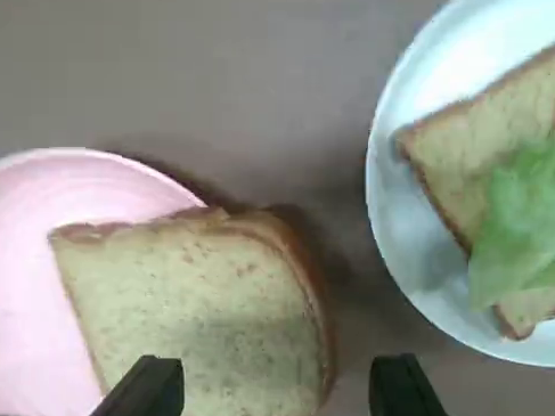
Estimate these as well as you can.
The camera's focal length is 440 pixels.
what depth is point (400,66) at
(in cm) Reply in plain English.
18.8 cm from the camera.
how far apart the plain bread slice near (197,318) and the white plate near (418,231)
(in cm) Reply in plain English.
That's roughly 11.2 cm.
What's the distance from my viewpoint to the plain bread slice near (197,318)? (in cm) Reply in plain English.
Around 20.2 cm.
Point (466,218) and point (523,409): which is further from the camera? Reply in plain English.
That would be point (523,409).
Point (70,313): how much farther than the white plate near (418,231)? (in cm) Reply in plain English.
Just about 5.2 cm.
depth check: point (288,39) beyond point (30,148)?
no
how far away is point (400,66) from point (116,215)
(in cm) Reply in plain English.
approx 16.1 cm
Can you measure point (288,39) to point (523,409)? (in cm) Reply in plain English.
It comes to 23.3 cm.
